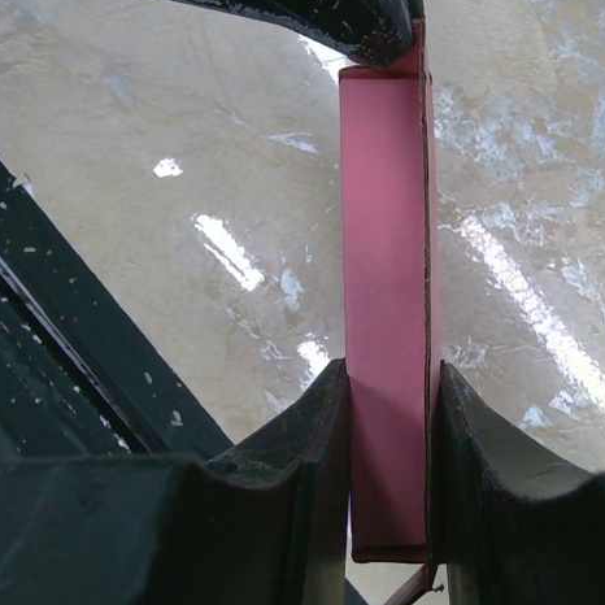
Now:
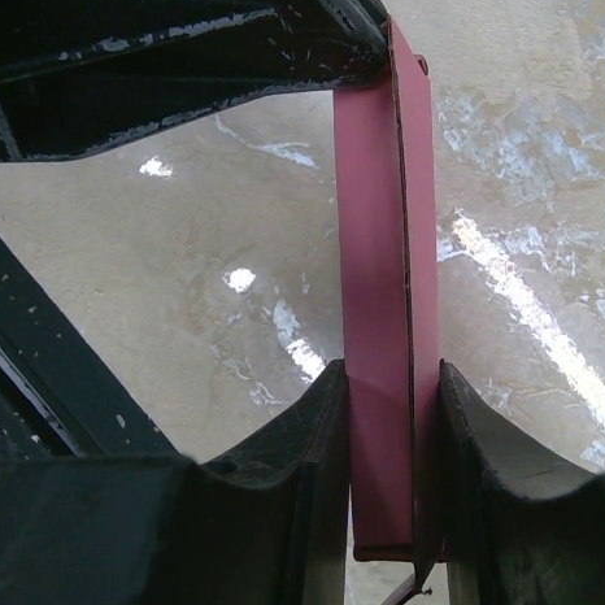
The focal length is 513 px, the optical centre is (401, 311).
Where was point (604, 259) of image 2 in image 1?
[568, 231]
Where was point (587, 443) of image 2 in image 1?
[555, 393]
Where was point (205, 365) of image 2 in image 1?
[222, 325]
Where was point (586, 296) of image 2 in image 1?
[552, 264]
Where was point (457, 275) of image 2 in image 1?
[440, 246]
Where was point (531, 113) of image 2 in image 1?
[504, 105]
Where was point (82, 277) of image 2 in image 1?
[117, 249]
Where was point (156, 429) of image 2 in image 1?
[179, 383]
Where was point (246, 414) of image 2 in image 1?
[257, 368]
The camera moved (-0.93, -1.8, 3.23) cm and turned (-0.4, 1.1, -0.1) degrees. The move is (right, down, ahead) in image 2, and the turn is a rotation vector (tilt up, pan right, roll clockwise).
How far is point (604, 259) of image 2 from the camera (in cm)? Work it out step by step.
Match in image 1: (568, 231)
Lens distortion: small
With the camera's turn undone = (568, 231) rotated by (0.4, -1.1, 0.1) degrees = (557, 228)
Shift in x = 557 - 604 = -47 px
Pixels from centre = 557 - 401 = 156 px
Depth = (focal length * move right - pixels from centre * move ahead) / shift = (513 * (-0.93) - 156 * 3.23) / (-47) = (-477.09 - 503.88) / (-47) = -980.97 / (-47) = 20.9 cm
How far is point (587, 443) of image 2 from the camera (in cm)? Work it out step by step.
Match in image 1: (555, 393)
Lens distortion: small
With the camera's turn undone = (555, 393) rotated by (0.4, -1.1, 0.1) degrees = (544, 389)
Shift in y = 389 - 443 = -54 px
Pixels from centre = 389 - 311 = 78 px
Depth = (focal length * move down - pixels from centre * move ahead) / shift = (513 * (-1.8) - 78 * 3.23) / (-54) = (-923.4 - 251.94) / (-54) = -1175.34 / (-54) = 21.8 cm
